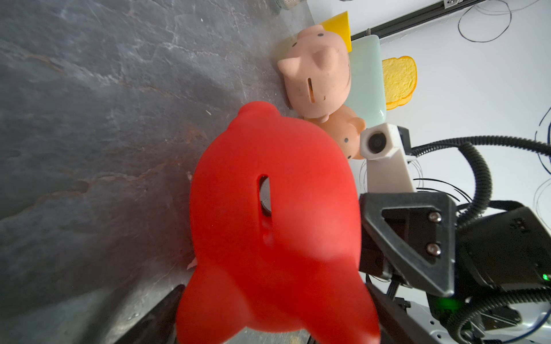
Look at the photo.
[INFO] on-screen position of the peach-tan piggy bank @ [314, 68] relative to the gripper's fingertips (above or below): above
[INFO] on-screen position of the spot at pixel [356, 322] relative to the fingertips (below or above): below
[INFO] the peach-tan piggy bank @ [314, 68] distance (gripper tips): 250 mm
